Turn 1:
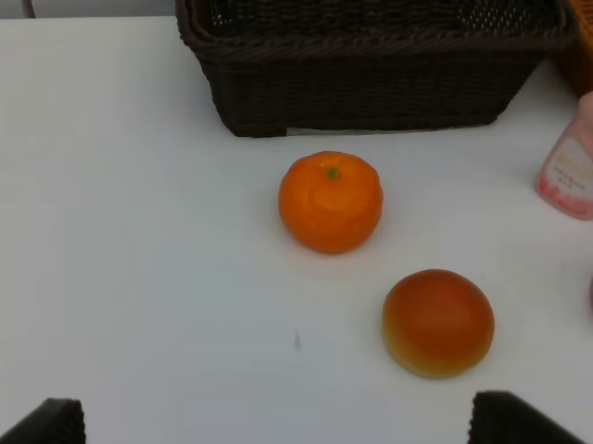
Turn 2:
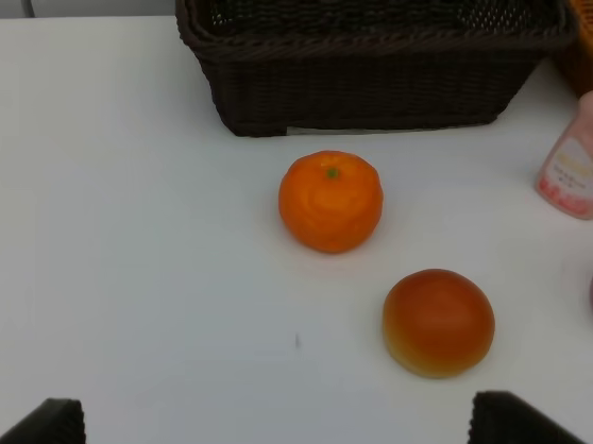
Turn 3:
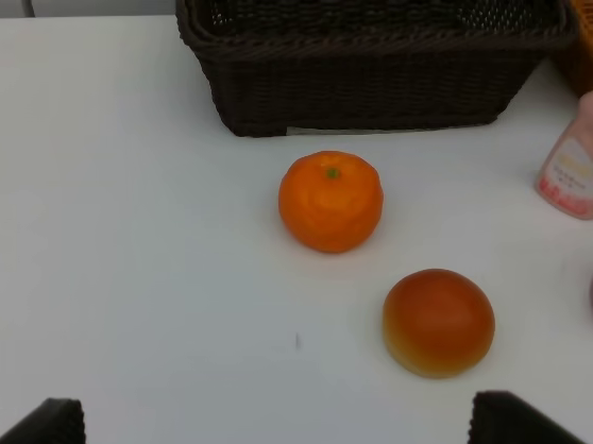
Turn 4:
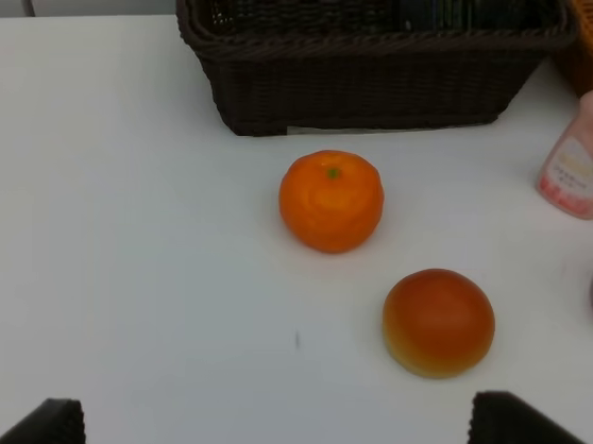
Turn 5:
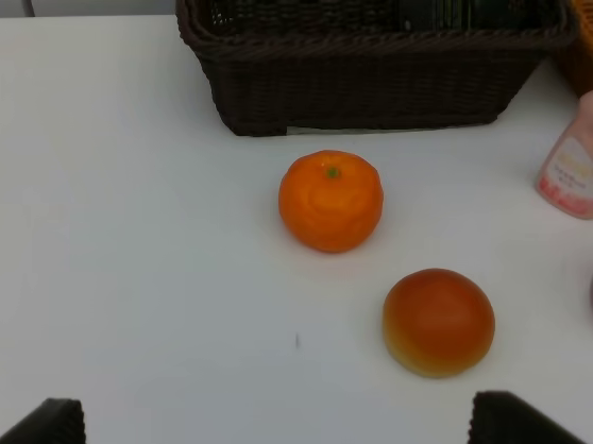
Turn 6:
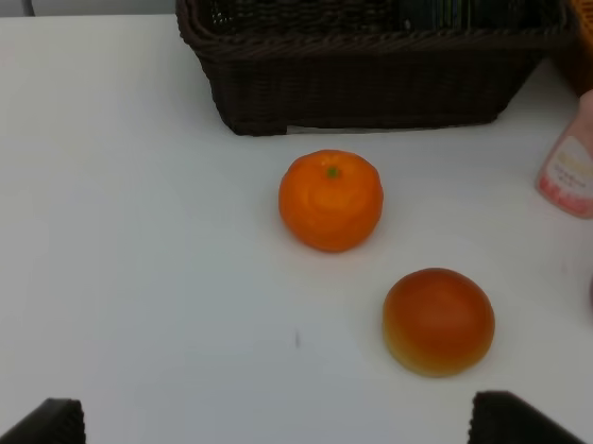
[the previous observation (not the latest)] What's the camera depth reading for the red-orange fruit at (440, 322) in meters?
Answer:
The depth is 0.355 metres.
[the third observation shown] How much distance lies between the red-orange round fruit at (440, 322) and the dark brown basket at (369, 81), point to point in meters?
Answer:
My estimate is 0.192 metres.
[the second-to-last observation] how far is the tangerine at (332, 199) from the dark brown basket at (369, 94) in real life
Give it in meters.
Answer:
I get 0.105 metres.
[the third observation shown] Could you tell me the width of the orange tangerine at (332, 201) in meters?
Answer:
0.068 metres, roughly.
